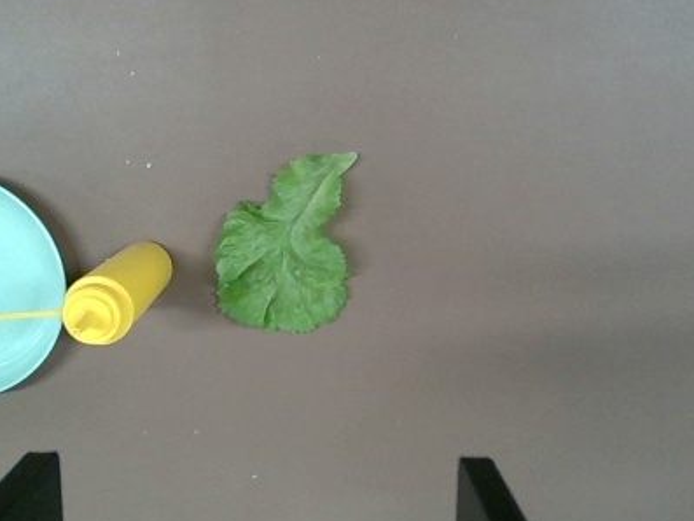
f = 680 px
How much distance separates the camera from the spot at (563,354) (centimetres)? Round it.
approx. 61 centimetres
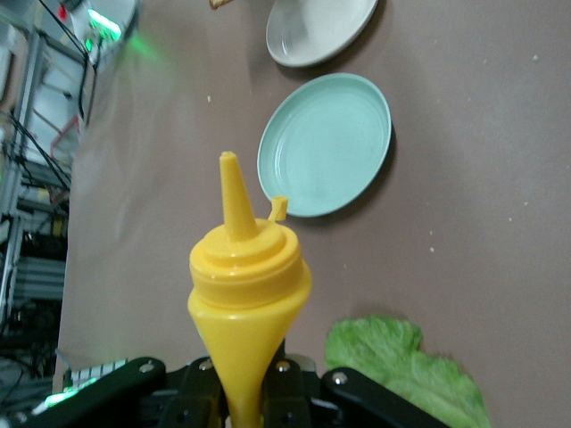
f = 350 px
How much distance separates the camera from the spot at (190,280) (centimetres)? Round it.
approx. 56 centimetres
